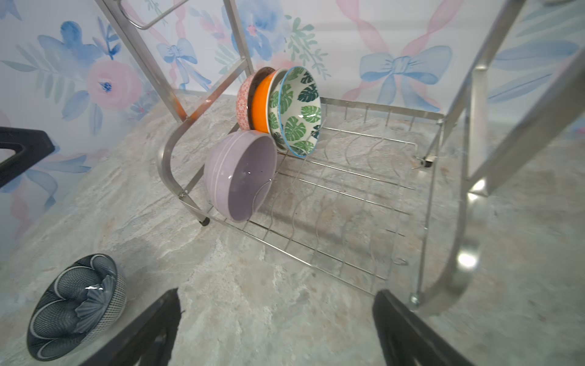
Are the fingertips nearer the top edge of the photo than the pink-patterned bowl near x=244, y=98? No.
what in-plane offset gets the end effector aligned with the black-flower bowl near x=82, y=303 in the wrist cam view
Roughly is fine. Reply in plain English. Just 28 centimetres to the left and 20 centimetres down.
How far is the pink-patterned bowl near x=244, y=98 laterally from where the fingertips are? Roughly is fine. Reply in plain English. I'd say 4 centimetres to the left.
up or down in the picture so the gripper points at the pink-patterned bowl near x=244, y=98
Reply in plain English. Move up in the image.
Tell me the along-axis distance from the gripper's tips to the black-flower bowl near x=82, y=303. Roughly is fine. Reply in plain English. 14 centimetres from the fingertips.
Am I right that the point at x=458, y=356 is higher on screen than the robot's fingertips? No.
